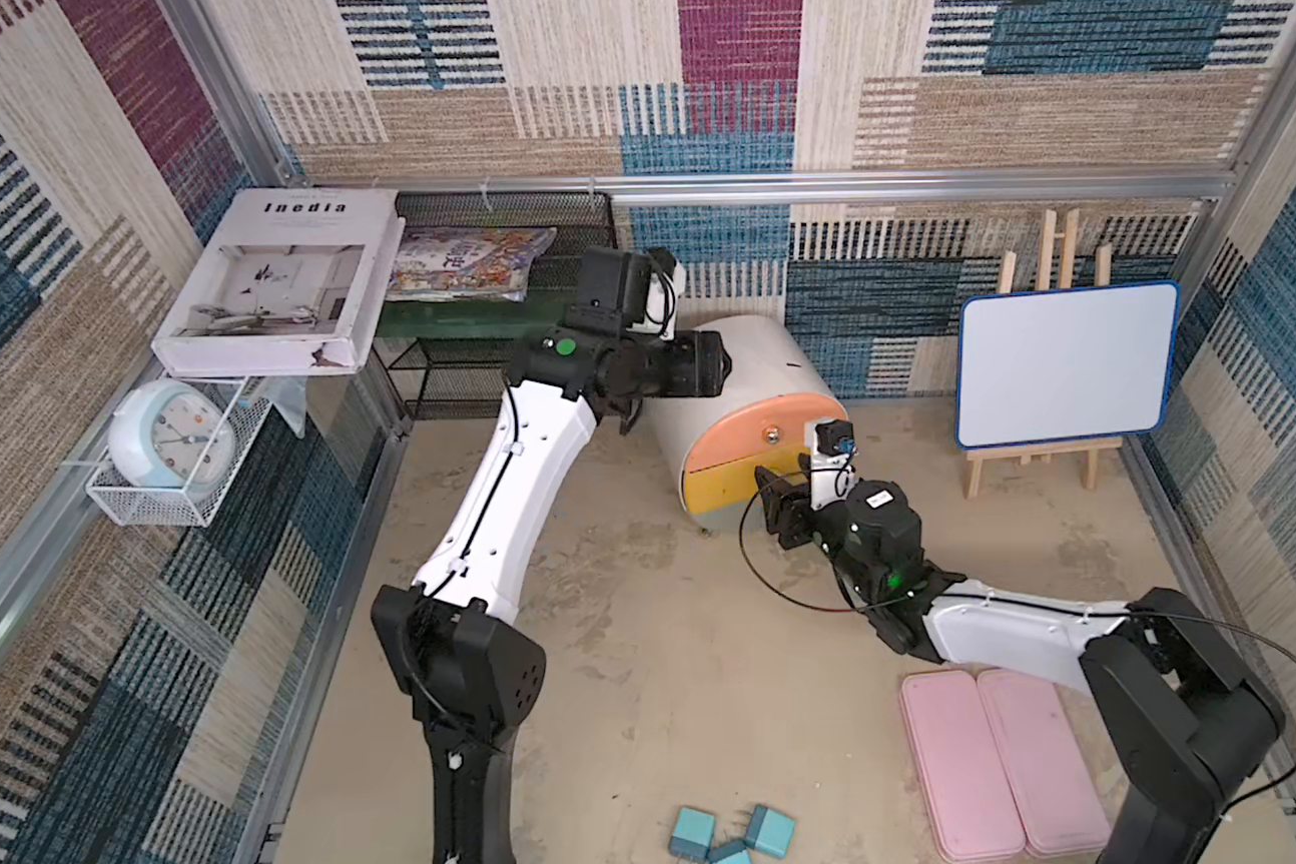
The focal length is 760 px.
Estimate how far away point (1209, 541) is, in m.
1.07
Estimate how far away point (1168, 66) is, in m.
0.87
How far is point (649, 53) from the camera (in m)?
0.84
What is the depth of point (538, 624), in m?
0.99
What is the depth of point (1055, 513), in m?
1.09
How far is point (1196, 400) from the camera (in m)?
1.08
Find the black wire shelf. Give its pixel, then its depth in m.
(421, 376), 1.168 m
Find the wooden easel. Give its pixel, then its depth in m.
(1069, 220), 0.971 m
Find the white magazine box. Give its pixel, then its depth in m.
(303, 272), 0.775 m
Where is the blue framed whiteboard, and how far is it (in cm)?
(1086, 359), 102.4 cm
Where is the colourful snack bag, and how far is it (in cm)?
(432, 262), 85.7 cm
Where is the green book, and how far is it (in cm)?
(567, 316), 64.9 cm
